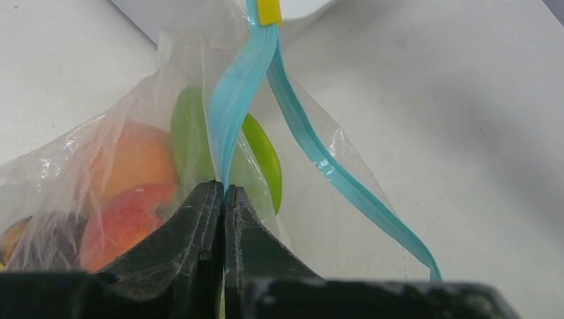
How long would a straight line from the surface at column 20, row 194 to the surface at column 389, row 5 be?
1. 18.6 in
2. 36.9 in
1. 18.6 in
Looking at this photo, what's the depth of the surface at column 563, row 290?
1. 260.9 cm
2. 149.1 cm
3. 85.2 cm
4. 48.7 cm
4. 48.7 cm
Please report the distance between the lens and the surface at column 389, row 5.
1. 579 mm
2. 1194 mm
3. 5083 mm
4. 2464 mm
1. 579 mm
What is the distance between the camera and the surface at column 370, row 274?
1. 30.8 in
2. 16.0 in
2. 16.0 in
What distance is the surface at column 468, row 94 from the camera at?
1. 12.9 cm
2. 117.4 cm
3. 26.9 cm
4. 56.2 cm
4. 56.2 cm
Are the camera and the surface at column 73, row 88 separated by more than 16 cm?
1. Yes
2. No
1. Yes
